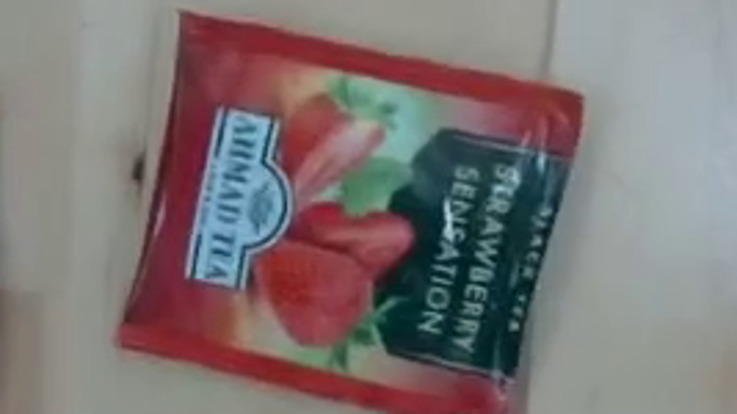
Pixel (244, 219) — depth in centimetres? Reply in plain English.
Looks like 16.9 cm.
How far is pixel (575, 28) from where the picture was taken in centimetres? Reply in plain English.
Maybe 16.7 cm.
How far into the scene is pixel (17, 282), counting from the camera in centimetres? Reply in plain English.
Pixel (17, 282) sits about 17.9 cm away.
